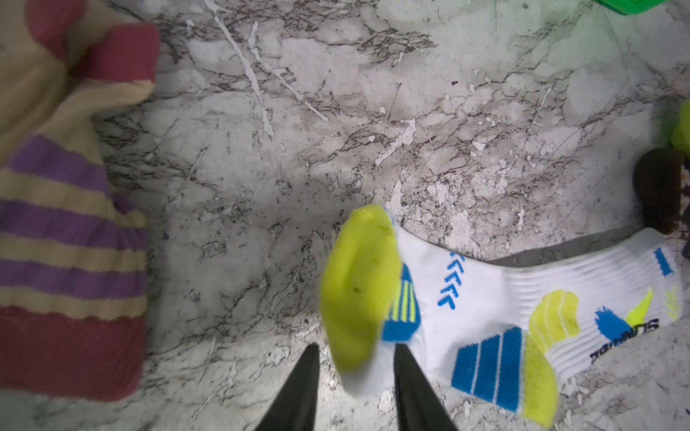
is the surface at [270, 181] nearer to camera compared to the surface at [408, 18]
Reply YES or NO.
YES
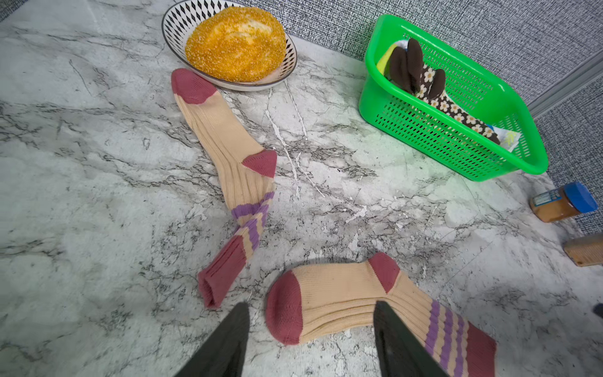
is the surface at [334, 53] nearer to camera compared to the surface at [385, 170]
Reply YES or NO.
NO
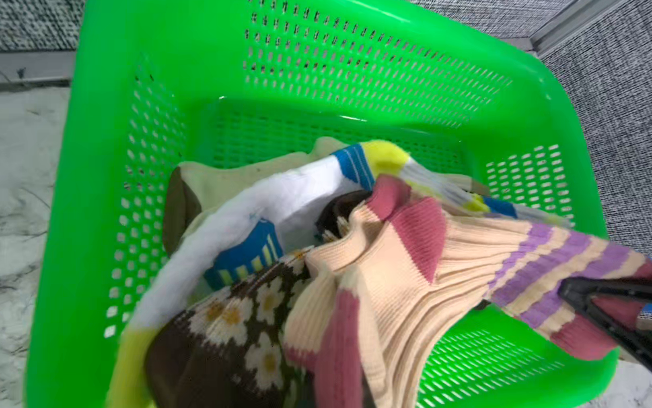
is the surface at [92, 152] nearer to camera compared to the surface at [613, 222]
Reply YES or NO.
YES
